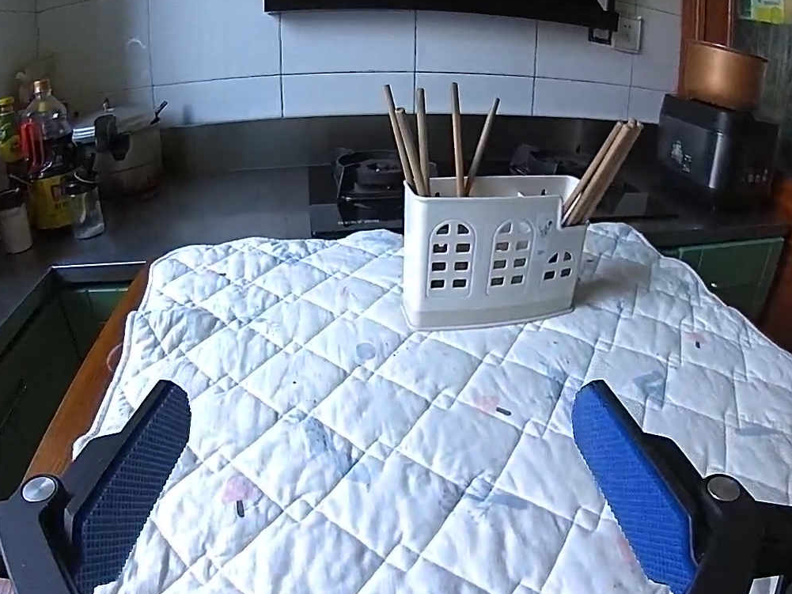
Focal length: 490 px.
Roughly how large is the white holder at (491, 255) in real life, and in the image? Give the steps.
True span ≈ 15.6 cm
Opposite edges: (493, 177), (495, 325)
Span in the image = √((495 - 493)² + (325 - 177)²) = 148 px
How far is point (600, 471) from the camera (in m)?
0.093
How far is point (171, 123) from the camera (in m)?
1.112
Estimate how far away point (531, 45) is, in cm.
116.5
